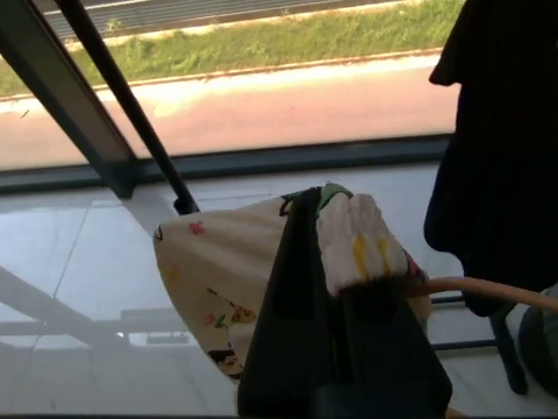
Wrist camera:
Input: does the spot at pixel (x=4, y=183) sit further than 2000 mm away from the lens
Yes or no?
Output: no
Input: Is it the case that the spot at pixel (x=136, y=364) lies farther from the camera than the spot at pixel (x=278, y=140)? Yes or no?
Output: no
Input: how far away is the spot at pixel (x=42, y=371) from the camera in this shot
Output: 1021 mm
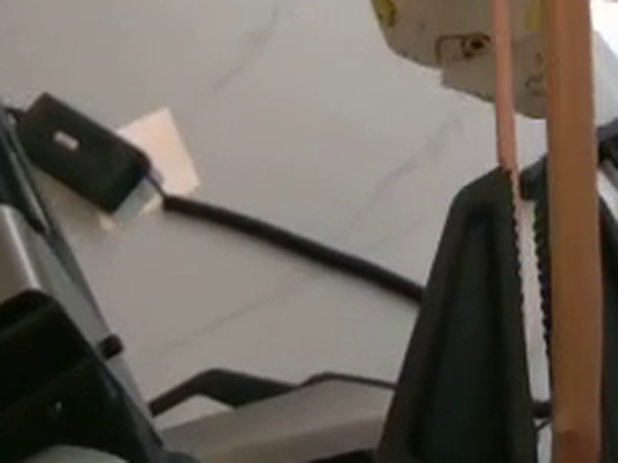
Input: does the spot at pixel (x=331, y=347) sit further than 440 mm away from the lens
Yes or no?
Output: yes
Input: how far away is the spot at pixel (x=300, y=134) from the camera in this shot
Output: 1138 mm
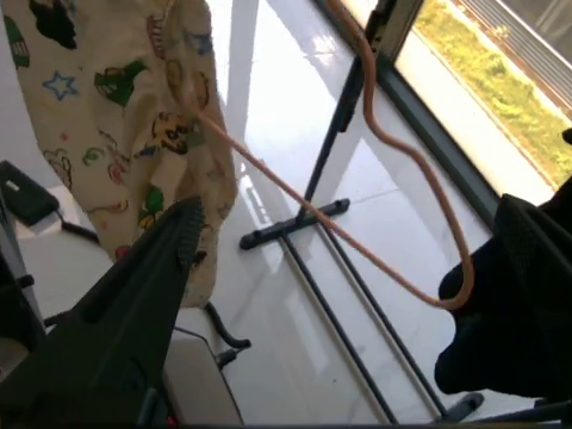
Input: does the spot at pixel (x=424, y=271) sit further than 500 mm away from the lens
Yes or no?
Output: yes
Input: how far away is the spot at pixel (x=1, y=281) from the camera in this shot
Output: 321 mm
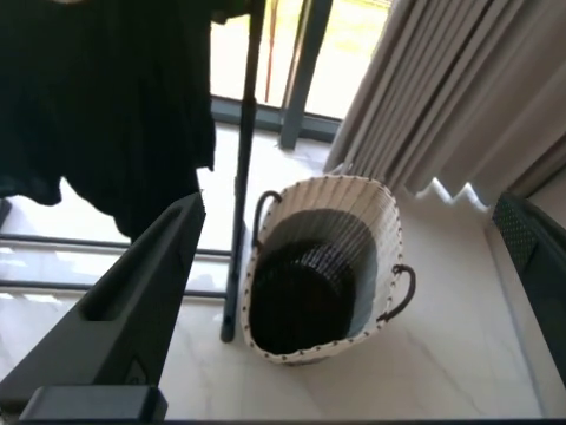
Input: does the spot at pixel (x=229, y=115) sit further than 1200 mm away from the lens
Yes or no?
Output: yes
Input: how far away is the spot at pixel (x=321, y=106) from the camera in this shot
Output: 1695 mm
